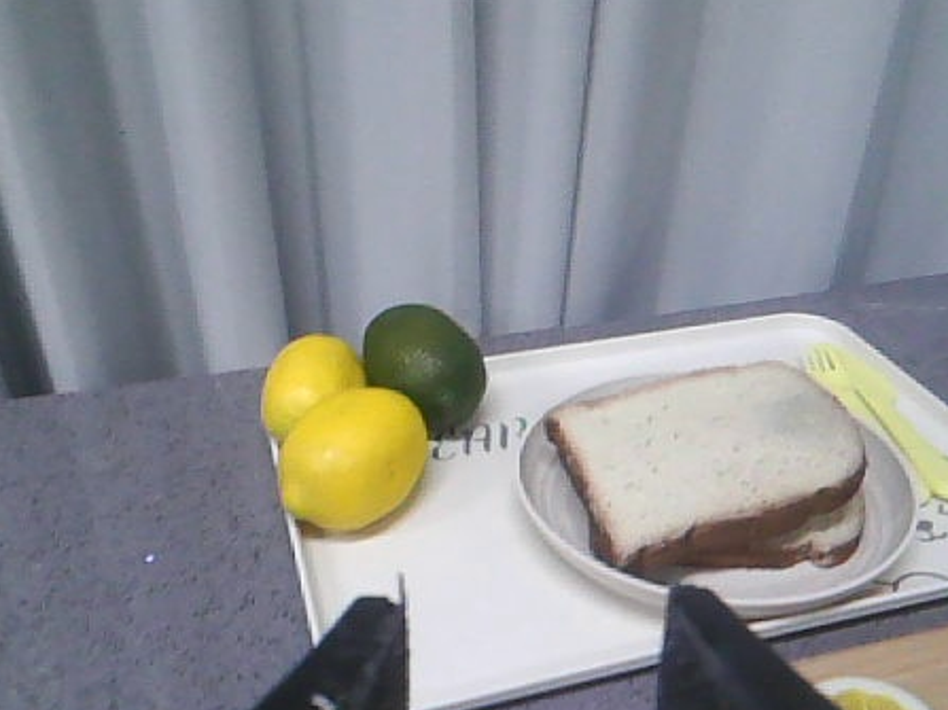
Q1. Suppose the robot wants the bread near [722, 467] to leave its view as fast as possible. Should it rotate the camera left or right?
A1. Left.

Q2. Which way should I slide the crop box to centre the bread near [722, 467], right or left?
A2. Right.

